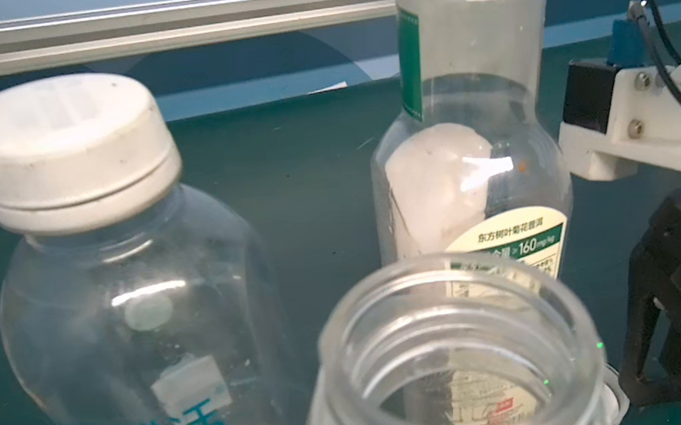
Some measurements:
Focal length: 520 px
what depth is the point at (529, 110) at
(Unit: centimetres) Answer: In camera coordinates, the point at (529, 110) has a depth of 14.7 cm.
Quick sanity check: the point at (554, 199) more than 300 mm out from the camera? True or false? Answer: false
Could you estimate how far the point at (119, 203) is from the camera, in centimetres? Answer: The point at (119, 203) is at a depth of 12.7 cm.
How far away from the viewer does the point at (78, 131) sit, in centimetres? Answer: Along the camera's viewing axis, the point at (78, 131) is 12.4 cm out.
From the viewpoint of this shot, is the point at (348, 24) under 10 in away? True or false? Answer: false
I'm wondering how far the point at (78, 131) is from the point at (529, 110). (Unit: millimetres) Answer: From the point at (529, 110) to the point at (78, 131) it is 109 mm.
